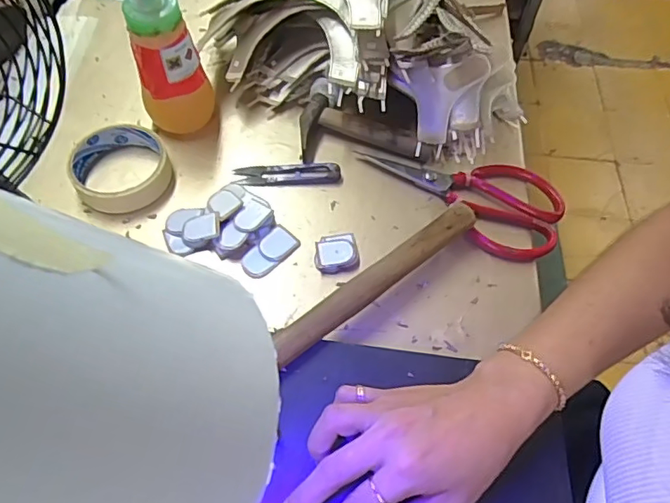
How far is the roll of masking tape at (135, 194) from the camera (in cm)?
48.9
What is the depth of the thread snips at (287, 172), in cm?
50.7
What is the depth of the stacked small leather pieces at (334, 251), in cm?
46.2
